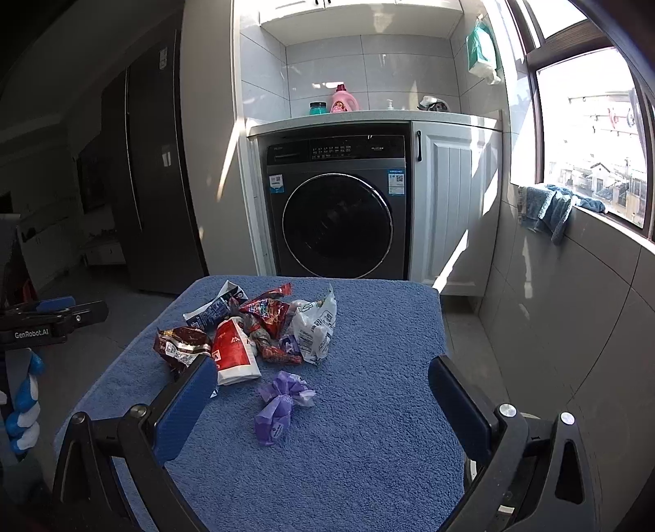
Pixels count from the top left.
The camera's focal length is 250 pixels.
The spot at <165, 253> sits 138.2 centimetres from the camera.
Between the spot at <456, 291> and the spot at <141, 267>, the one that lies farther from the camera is the spot at <141, 267>.
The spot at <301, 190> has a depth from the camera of 101.5 centimetres.
